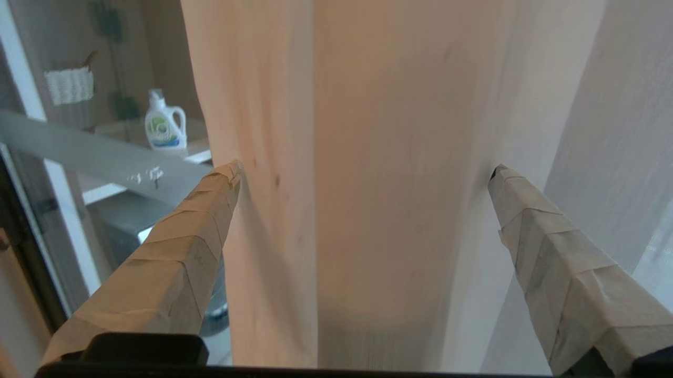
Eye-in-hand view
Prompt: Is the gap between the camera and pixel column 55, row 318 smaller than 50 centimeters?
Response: no

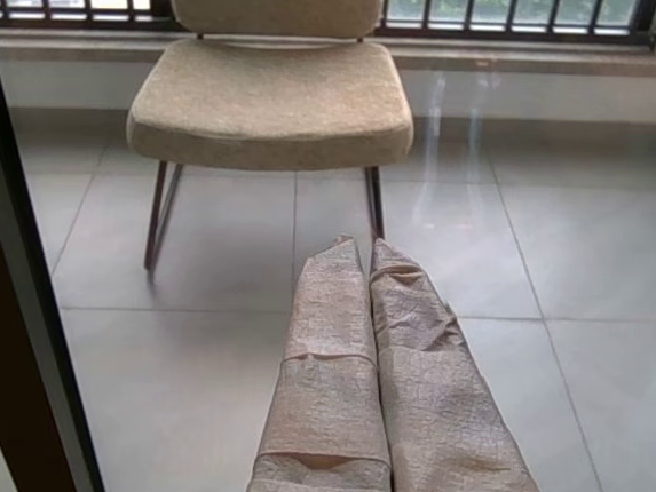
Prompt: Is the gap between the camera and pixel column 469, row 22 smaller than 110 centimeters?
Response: no

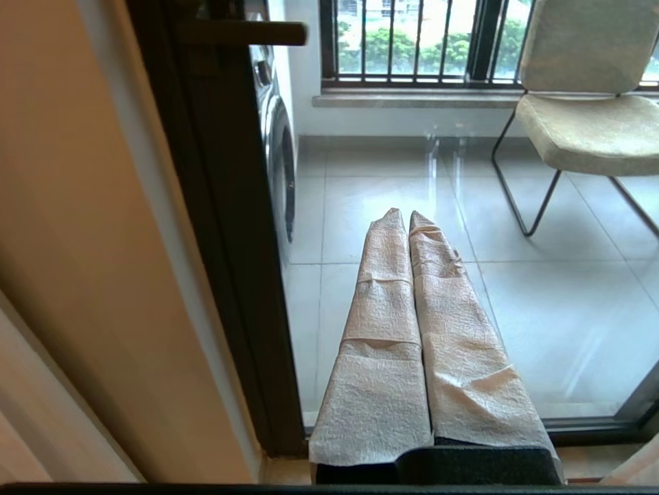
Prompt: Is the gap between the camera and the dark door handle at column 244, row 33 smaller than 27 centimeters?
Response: no

